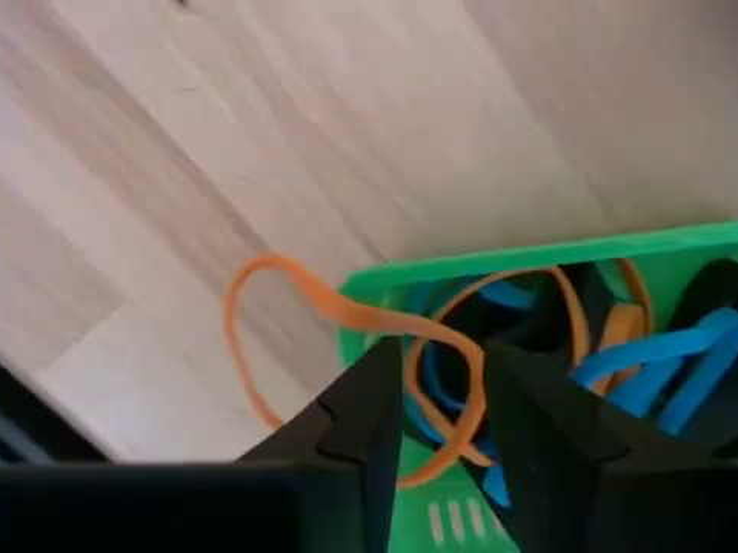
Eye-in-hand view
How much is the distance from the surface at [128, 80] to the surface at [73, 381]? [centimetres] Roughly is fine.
10 cm
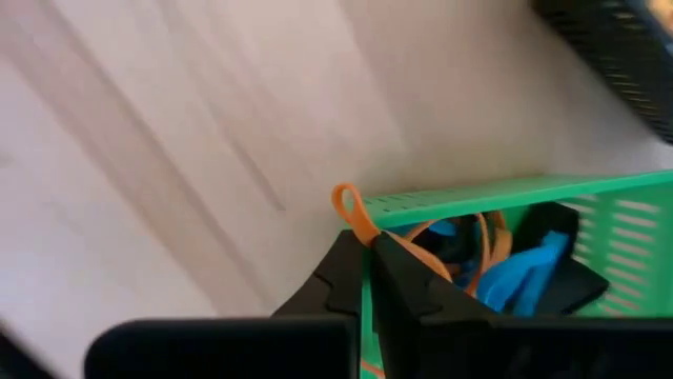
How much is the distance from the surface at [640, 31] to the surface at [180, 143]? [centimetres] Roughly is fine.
18 cm
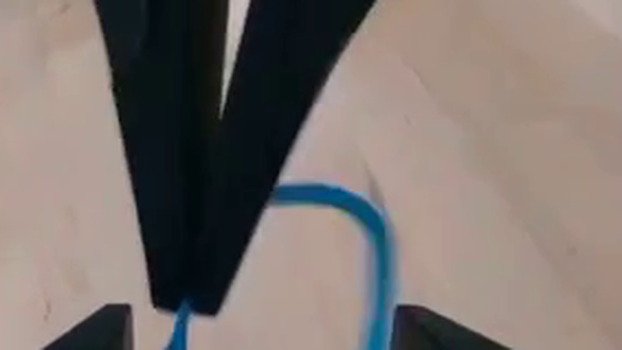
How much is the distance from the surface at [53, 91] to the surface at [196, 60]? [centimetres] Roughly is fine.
33 cm
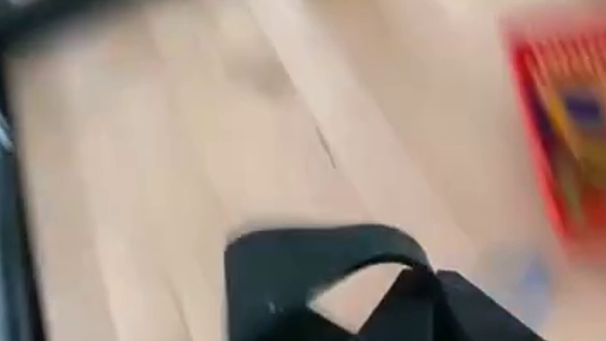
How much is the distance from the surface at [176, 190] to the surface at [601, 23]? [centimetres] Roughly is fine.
32 cm
